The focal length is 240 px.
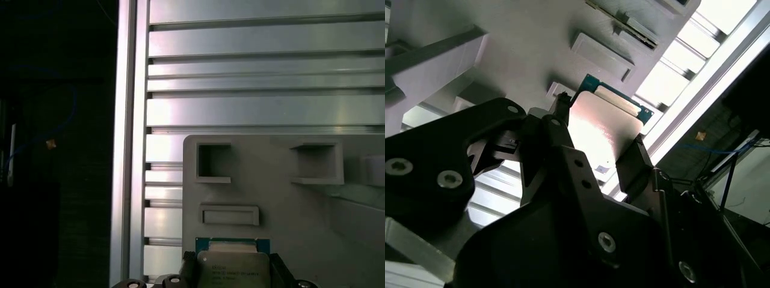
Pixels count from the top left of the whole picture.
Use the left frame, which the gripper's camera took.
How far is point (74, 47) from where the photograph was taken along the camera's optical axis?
121.7 centimetres

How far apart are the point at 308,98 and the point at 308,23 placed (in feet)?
0.267

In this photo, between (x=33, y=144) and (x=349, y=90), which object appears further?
(x=33, y=144)

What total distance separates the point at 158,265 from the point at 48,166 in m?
1.168

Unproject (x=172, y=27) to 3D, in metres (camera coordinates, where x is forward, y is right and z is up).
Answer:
(0.268, -0.023, 0.137)

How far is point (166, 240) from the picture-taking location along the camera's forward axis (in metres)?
0.250

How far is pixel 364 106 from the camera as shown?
249mm

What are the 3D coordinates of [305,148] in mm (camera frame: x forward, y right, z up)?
(243, 115, -2)

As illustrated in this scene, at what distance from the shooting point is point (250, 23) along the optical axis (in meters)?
0.259

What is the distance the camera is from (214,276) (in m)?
0.140

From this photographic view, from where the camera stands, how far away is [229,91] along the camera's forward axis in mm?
253

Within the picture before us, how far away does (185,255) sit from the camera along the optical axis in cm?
15.4

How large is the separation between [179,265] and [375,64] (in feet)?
0.975

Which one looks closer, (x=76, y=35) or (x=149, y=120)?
(x=149, y=120)

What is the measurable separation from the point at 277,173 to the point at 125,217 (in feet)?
0.545

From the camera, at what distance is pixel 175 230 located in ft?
0.819

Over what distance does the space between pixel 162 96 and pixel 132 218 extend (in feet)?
0.445

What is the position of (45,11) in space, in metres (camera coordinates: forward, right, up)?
(1.243, -0.779, 0.722)

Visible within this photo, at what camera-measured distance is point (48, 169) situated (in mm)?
1191

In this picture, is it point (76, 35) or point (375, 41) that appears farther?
point (76, 35)

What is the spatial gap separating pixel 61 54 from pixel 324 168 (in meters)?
1.373
